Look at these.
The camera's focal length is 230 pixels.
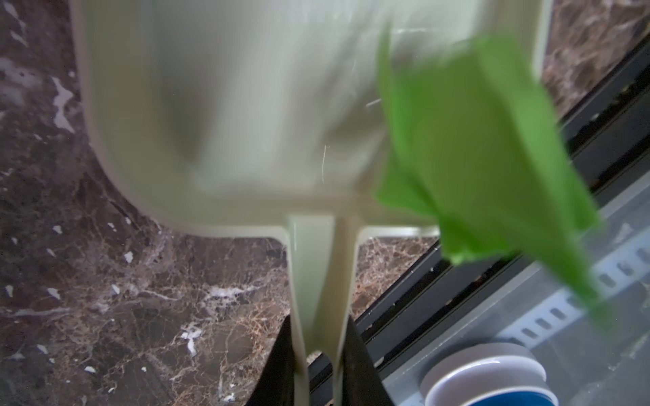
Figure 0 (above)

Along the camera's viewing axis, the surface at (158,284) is 0.133 m out.
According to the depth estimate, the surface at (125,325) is 0.145 m from the camera.
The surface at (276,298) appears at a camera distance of 0.141 m.
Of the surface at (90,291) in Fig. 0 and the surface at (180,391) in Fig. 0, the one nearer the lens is the surface at (90,291) in Fig. 0.
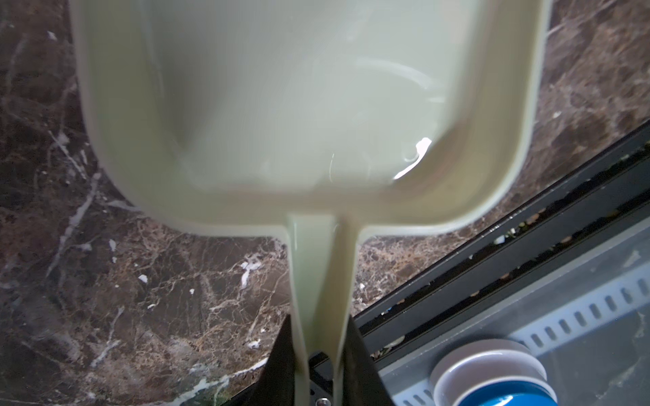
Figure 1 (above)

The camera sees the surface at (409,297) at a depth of 0.176 m.
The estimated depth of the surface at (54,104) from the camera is 0.132 m.
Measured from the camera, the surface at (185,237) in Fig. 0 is 0.121 m away.
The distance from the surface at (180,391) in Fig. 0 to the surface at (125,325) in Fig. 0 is 0.075 m.
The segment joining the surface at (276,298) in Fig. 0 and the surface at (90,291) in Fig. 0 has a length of 0.108 m.
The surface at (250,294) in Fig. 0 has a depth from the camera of 0.139 m.
